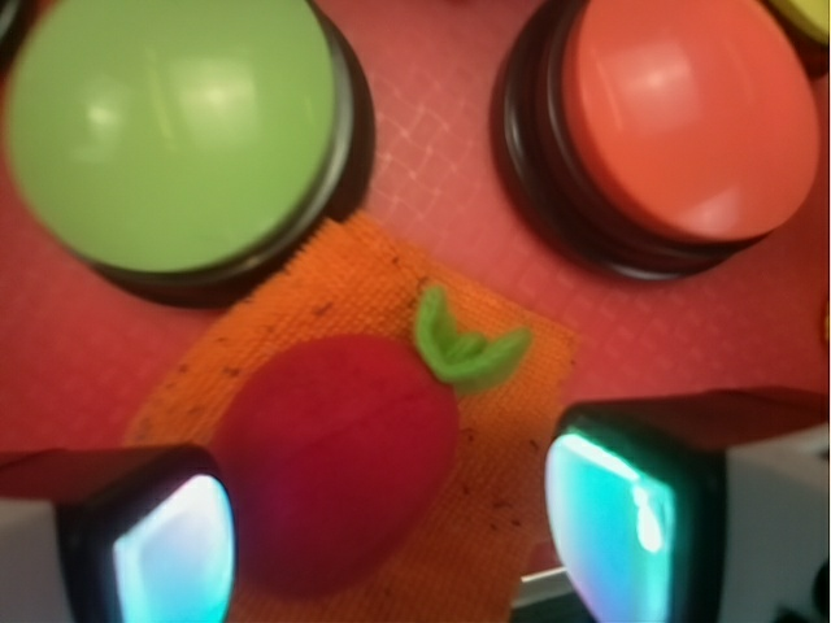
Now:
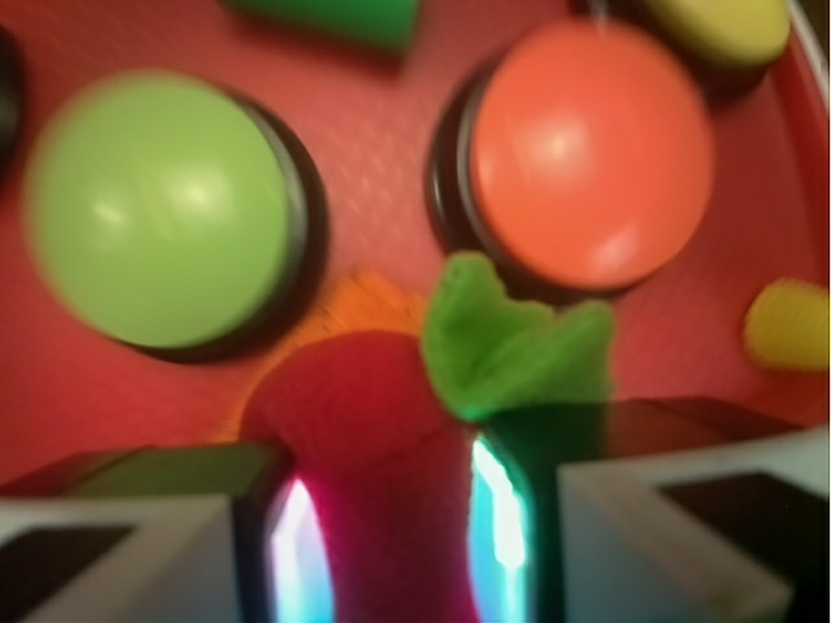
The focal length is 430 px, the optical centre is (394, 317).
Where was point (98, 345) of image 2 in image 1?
[74, 277]
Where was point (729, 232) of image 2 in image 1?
[820, 212]
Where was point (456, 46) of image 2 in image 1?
out of view
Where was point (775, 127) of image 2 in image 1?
out of view
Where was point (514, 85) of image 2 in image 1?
out of view
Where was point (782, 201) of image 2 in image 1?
out of view
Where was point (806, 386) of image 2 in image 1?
out of view
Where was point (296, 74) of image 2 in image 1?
out of view
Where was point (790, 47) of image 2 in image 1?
out of view
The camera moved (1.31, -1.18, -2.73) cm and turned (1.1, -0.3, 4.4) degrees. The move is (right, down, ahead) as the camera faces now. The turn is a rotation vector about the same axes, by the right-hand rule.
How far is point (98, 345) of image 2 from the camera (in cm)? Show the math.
Same point in image 1: (74, 277)
Lens distortion: too large to triangulate
Estimated depth ~ 14.1 cm
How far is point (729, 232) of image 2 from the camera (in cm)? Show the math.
Same point in image 1: (820, 212)
Lens distortion: too large to triangulate
Estimated depth ~ 15.5 cm
